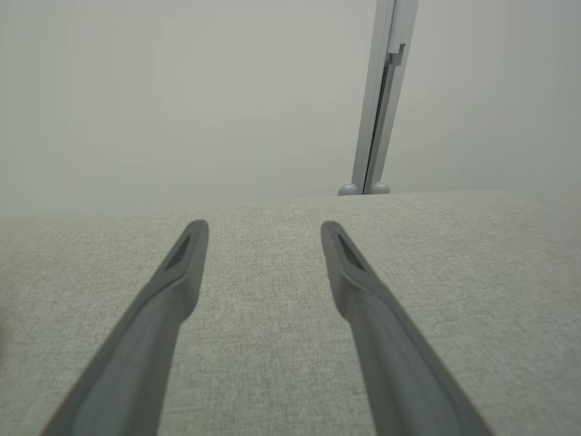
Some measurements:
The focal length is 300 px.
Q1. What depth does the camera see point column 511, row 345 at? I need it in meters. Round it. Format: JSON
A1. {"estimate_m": 0.16}

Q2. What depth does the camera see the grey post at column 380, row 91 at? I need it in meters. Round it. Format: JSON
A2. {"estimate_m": 0.55}

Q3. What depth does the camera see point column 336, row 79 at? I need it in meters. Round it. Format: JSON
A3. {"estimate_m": 0.52}

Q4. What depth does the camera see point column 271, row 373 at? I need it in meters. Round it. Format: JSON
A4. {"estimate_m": 0.14}

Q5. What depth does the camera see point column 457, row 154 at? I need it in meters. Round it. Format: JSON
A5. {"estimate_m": 0.62}

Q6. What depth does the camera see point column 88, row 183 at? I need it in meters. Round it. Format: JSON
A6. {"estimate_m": 0.55}

